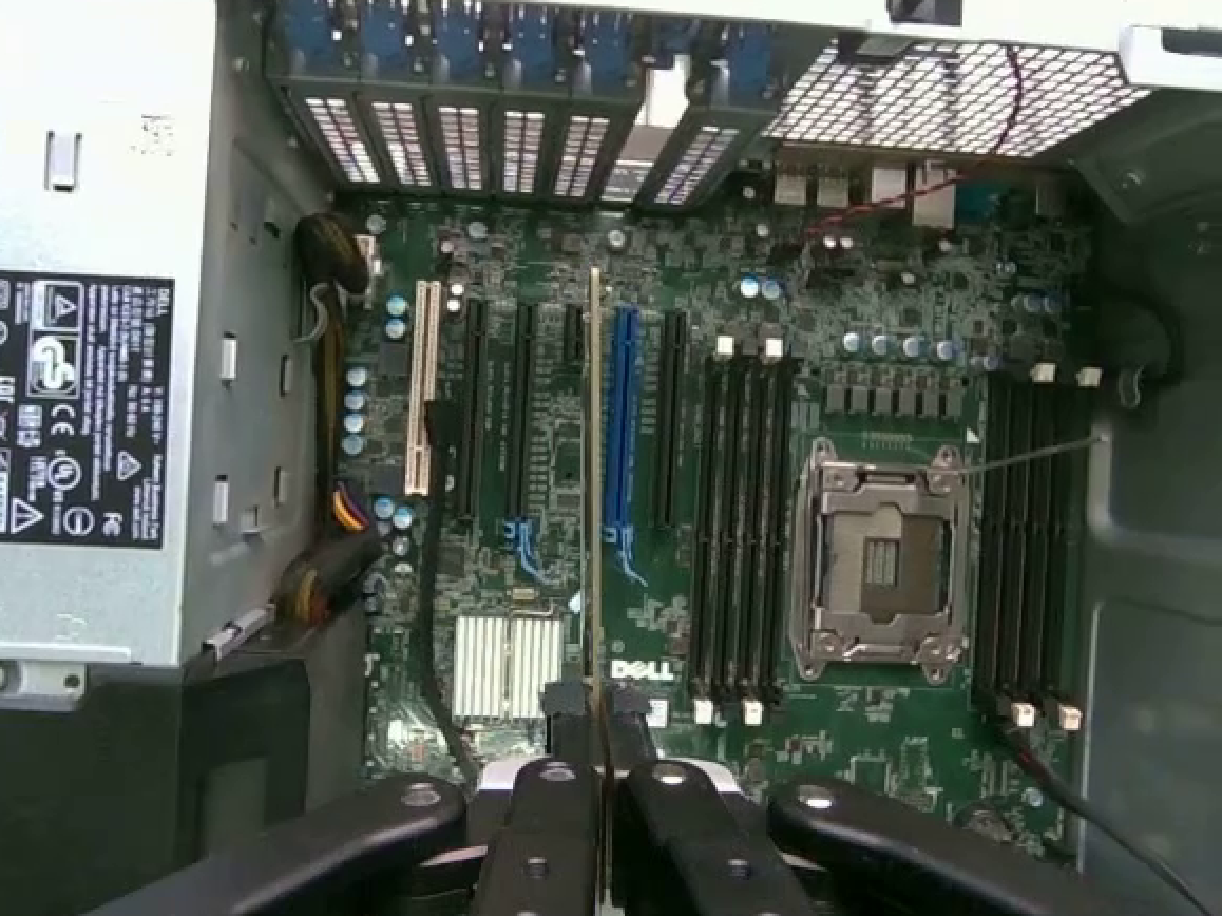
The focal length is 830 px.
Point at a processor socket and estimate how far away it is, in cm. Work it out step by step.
Pixel: (881, 530)
Endpoints: (876, 661), (886, 465)
Size in the image = √((886 - 876)² + (661 - 465)²) = 196 px
Actual size ≈ 8.3 cm
Distance from the camera = focal length · actual size / size in the image = 830 · 8.3 / 196 = 35.1 cm
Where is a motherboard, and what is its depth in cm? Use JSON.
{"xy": [830, 594], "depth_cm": 35.2}
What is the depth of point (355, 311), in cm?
34.4
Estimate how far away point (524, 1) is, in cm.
19.9
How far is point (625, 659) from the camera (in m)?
0.350
